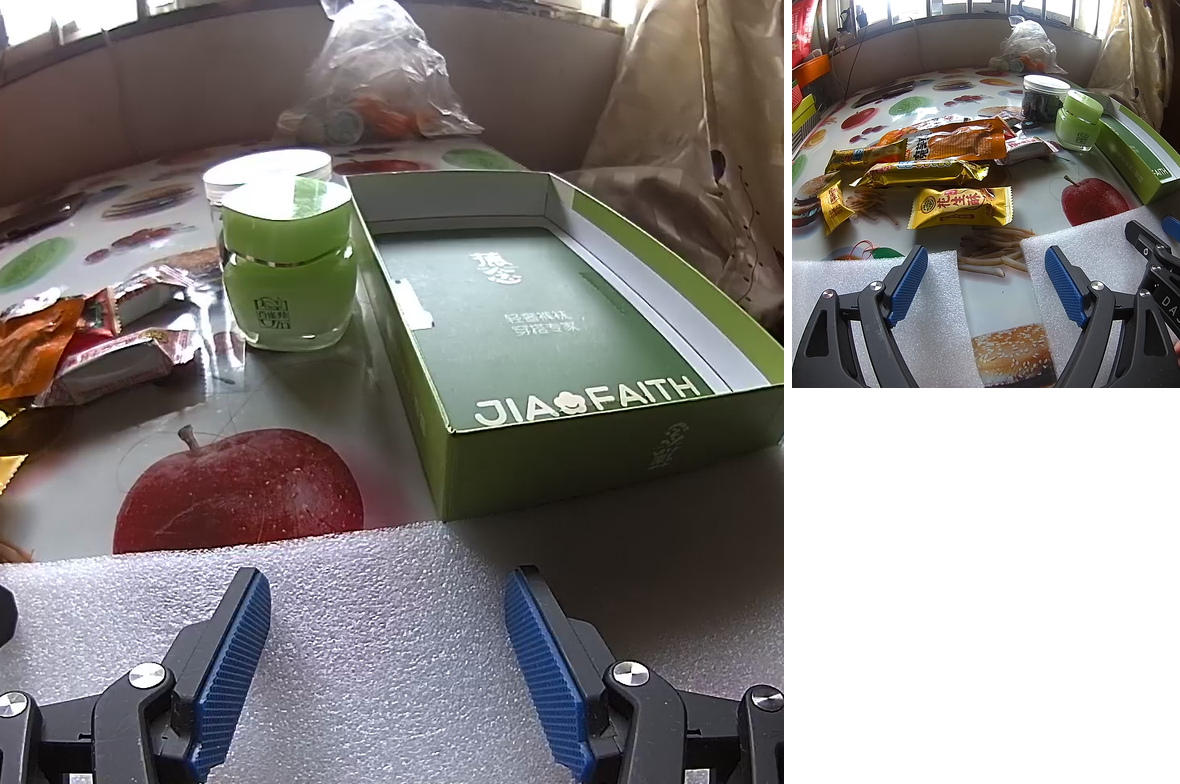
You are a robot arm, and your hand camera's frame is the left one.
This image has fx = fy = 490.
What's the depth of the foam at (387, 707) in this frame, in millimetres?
Roughly 97 mm
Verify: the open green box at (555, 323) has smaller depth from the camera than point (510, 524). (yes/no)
No
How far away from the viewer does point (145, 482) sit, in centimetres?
Roughly 15.6 cm
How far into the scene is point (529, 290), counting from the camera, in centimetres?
Roughly 24.4 cm
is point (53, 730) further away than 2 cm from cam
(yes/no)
Yes
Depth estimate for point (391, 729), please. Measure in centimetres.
Roughly 9.3 cm
